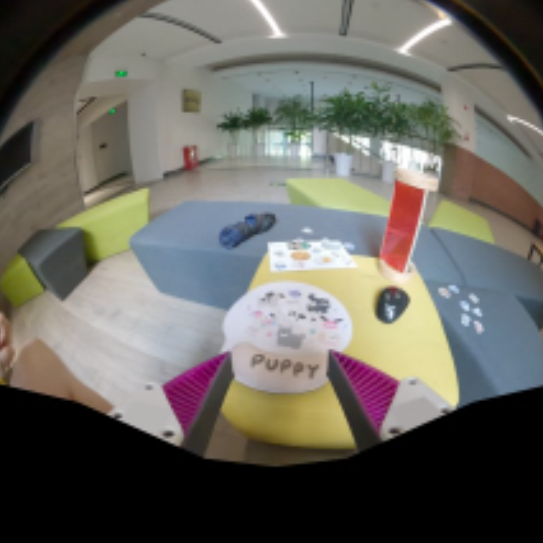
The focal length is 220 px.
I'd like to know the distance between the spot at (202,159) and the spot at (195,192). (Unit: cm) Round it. roughly 316 cm
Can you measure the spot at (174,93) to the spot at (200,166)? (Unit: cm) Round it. I'd say 218 cm.
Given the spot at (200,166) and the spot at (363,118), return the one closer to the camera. The spot at (363,118) is closer to the camera.
